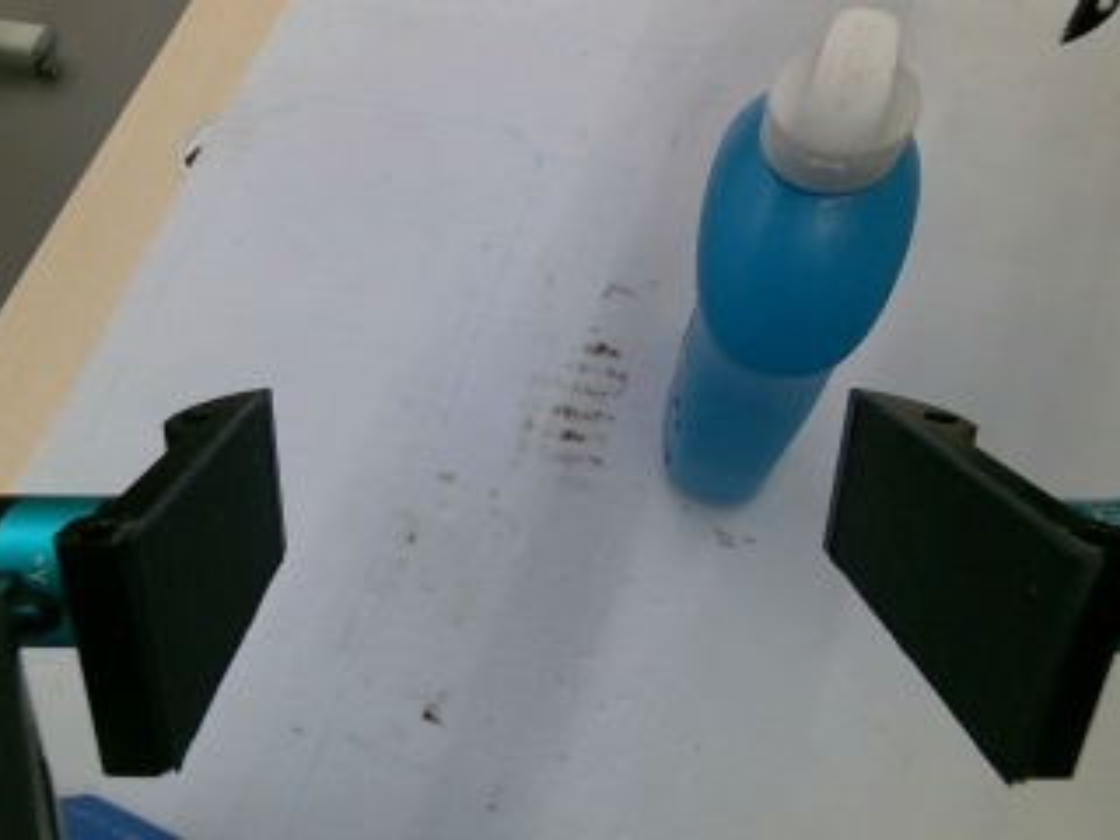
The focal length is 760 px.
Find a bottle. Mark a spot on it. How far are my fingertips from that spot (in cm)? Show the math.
Where the fingertips would meet: pixel (555, 470), depth: about 11.4 cm
Bottle: pixel (813, 187), depth: about 17.6 cm
Forward = object depth - fingertip depth = 17.6 - 11.4 = 6.2 cm
Right of the fingertips: about 6.5 cm
Down from the fingertips: about -6.2 cm
Total distance = sqrt(forward^2 + right^2 + down^2) = sqrt(6.2^2 + 6.5^2 + (-6.2)^2) = 10.9 cm
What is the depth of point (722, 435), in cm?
25.9
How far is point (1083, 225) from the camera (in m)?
0.354
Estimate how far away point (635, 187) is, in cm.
39.6
